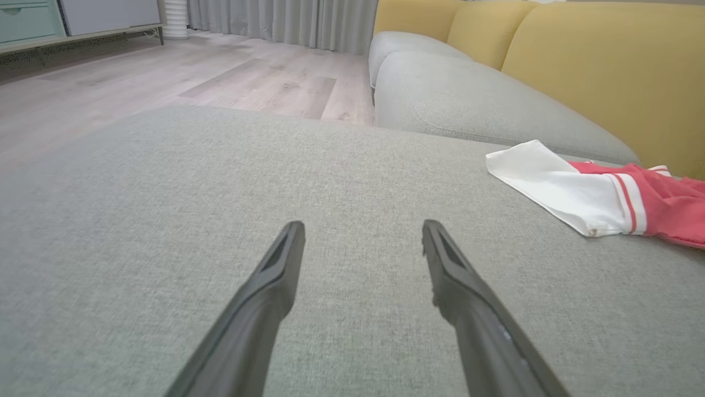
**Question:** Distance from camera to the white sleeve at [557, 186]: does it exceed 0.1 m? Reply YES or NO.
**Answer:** YES.

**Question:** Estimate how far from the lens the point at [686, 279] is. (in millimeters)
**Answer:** 213 mm, roughly.

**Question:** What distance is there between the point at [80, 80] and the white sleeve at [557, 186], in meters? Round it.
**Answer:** It's about 2.12 m.

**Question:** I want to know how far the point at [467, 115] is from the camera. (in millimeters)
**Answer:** 637 mm, roughly.

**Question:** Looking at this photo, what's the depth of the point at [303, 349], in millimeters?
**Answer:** I'd estimate 148 mm.

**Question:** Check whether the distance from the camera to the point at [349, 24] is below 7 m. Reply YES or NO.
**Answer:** YES.

